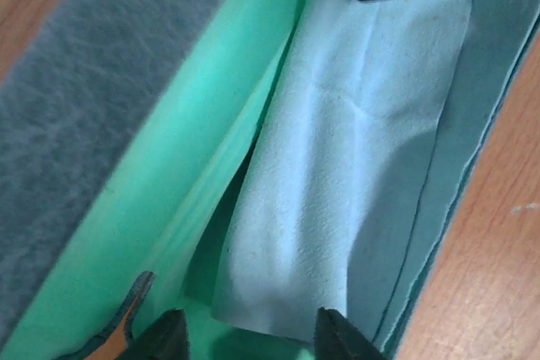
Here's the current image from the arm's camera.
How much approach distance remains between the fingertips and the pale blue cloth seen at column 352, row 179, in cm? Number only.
3.8
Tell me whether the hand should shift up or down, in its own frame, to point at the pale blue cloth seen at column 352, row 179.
up
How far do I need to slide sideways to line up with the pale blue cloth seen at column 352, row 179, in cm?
right by 3.2
